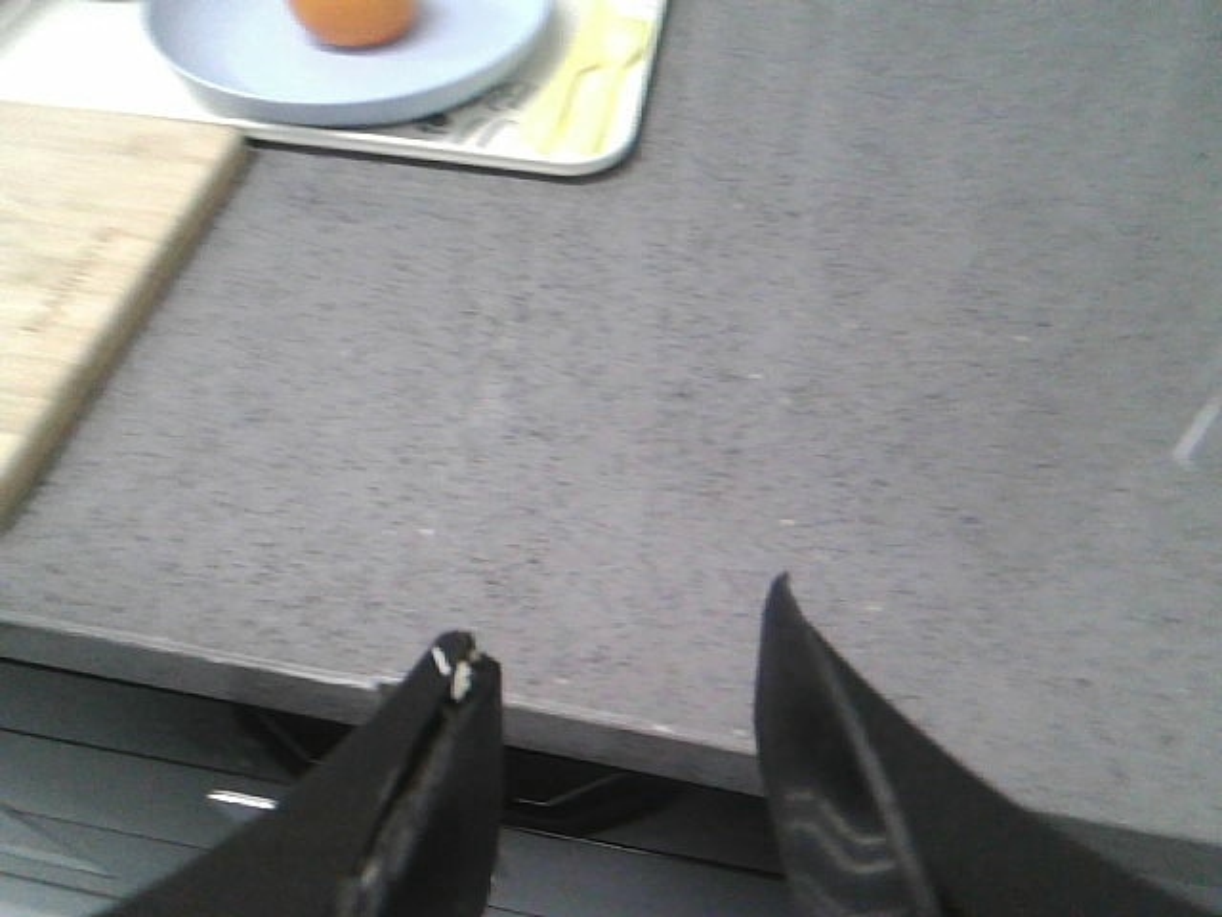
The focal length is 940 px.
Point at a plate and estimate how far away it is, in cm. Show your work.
Location: (249, 58)
Edges: (170, 63), (522, 63)
Size in the image = 522 - 170 = 352 px
Actual size ≈ 18.9 cm
Depth = focal length * actual size / size in the image = 940 * 18.9 / 352 = 50.5 cm
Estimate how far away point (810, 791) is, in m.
0.091
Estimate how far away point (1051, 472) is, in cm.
36.9
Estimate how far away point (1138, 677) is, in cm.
31.6
